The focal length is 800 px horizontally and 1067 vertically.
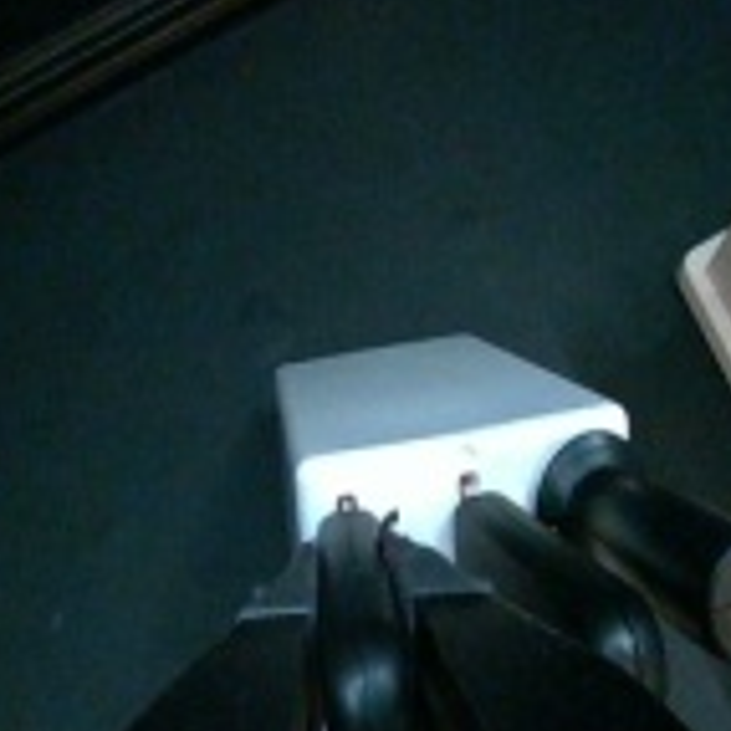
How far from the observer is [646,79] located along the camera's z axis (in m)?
0.359

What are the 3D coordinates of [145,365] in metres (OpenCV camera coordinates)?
(-0.086, 0.000, 0.312)

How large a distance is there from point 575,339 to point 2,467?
0.734ft

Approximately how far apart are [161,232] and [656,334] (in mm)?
201

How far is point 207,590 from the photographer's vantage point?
28.5 centimetres

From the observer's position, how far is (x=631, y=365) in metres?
0.316

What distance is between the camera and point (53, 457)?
0.983 ft

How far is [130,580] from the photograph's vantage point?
0.285m

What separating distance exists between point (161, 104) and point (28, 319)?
91 mm

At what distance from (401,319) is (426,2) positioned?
0.120m

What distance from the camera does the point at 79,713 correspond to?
10.61 inches

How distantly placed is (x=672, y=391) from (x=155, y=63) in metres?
0.239

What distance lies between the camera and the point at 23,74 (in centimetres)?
33.4

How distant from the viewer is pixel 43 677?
273 mm

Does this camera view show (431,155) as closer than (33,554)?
No

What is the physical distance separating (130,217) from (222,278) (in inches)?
1.78

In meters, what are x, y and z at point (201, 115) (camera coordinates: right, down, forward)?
(-0.071, -0.080, 0.350)

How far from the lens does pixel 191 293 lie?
12.71 inches

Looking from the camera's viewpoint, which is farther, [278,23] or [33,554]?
[278,23]

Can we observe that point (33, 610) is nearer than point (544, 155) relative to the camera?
Yes

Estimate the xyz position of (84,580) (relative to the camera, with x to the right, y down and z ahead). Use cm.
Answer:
(-10.2, 5.9, 28.5)
